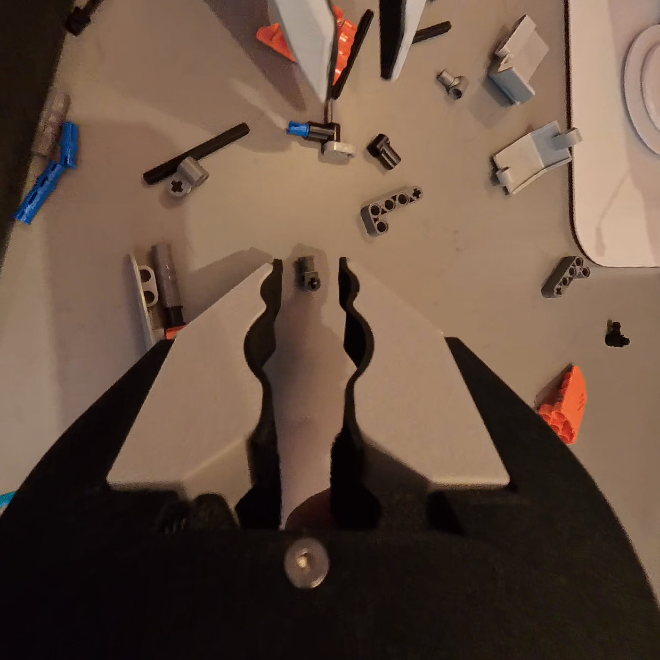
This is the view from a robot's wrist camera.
> I wonder if the spot at <318, 18> is further away from the camera than the spot at <595, 469>. Answer yes or no.
no
> If I'm looking through this camera, how far away is the spot at <492, 284> (centimeters)? No need to be exact. Number only.
21
> Is the spot at <2, 157> or is the spot at <464, 91> the farther one from the camera?
spot at <464, 91>
